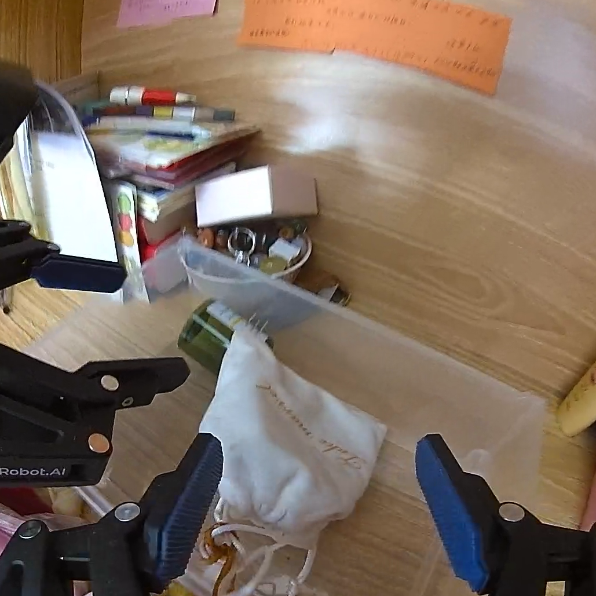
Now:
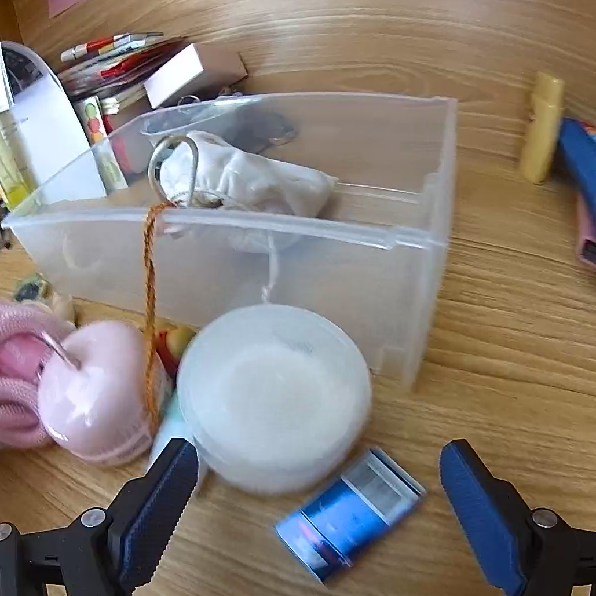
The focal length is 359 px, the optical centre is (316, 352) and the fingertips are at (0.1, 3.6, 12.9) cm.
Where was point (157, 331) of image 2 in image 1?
out of view
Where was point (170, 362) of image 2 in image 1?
out of view
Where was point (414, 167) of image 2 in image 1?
[468, 440]
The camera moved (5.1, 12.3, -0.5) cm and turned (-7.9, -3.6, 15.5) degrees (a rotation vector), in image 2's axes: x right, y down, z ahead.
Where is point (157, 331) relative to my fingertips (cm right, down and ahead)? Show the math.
Same point in image 1: out of view, so can't triangulate
Estimated depth ~ 16.0 cm
Right of the camera ~ -7.7 cm
Down from the camera ~ -1.0 cm
Offset = (right, down, depth) - fingertips = (-7.7, -1.0, 16.0) - (0.1, 3.6, 12.9) = (-7.8, -4.6, 3.1) cm
Between the fingers? no
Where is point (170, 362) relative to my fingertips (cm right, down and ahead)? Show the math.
Same point in image 1: out of view, so can't triangulate
Estimated depth ~ 14.9 cm
Right of the camera ~ -6.5 cm
Down from the camera ~ 0.4 cm
Offset = (right, down, depth) - fingertips = (-6.5, 0.4, 14.9) - (0.1, 3.6, 12.9) = (-6.6, -3.2, 2.0) cm
Between the fingers? no
